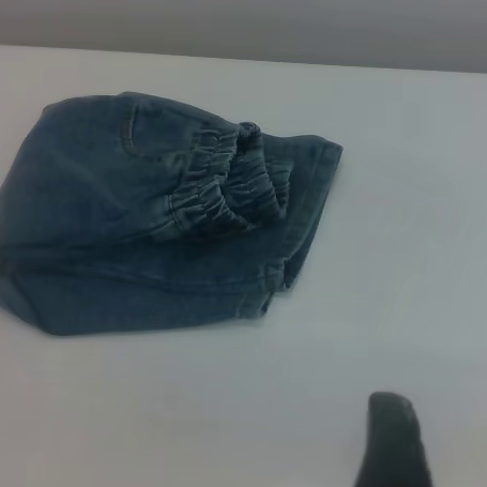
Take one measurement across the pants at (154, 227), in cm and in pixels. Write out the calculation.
Physical span ≈ 28.2 cm
Edge pixels: (0, 189), (302, 265)
Apparent span = √((302 - 0)² + (265 - 189)²) = 311 px
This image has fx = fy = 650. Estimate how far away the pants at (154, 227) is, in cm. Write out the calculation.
Distance from the camera = focal length × physical span / apparent span = 650 × 28.2 / 311 = 58.9 cm
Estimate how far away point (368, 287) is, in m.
0.550
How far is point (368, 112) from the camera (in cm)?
69.8
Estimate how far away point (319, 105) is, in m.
0.709
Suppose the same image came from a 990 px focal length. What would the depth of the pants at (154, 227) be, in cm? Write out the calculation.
Distance from the camera = focal length × physical span / apparent span = 990 × 28.2 / 311 = 89.8 cm
